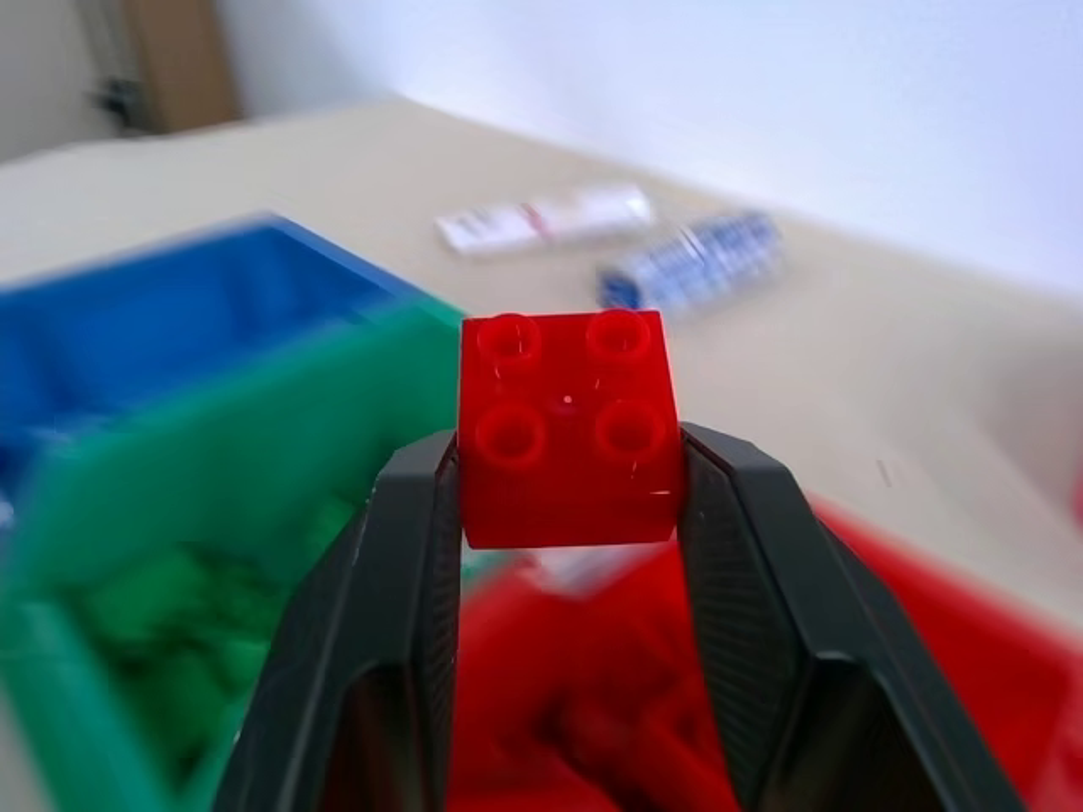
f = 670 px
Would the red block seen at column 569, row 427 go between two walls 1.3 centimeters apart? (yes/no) no
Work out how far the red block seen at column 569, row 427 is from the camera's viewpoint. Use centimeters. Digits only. 9.3
